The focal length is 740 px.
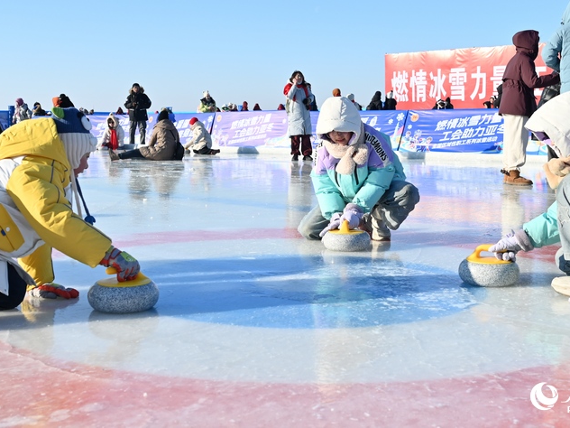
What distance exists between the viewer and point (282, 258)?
392 cm

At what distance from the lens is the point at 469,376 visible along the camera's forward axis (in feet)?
6.63

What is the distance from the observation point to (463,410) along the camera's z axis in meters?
1.79

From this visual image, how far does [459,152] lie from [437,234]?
9760 mm

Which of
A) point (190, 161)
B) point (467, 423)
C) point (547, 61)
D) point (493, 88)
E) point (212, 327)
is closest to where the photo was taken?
point (467, 423)

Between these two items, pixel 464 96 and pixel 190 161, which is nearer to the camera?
pixel 190 161

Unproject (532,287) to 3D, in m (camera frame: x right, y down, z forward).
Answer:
(1.08, 0.32, 3.15)

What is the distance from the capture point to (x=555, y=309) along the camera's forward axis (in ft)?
9.05

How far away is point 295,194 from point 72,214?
4779 millimetres

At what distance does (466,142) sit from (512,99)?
5.86m

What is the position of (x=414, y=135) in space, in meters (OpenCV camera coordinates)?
(2.66, -1.60, 15.01)

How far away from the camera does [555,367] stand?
2.08 meters

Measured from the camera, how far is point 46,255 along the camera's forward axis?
125 inches

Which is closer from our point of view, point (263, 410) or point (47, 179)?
point (263, 410)

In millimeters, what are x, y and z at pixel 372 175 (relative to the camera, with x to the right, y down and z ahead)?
(523, -228, 4352)

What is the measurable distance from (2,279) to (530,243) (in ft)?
7.05

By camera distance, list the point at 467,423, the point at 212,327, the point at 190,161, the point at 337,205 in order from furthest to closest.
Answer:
the point at 190,161 > the point at 337,205 > the point at 212,327 > the point at 467,423

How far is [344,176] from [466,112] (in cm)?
1059

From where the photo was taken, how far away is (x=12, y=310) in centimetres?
289

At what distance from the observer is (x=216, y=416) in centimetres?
178

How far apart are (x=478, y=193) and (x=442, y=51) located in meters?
21.5

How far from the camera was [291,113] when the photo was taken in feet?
47.4

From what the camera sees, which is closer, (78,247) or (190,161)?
(78,247)
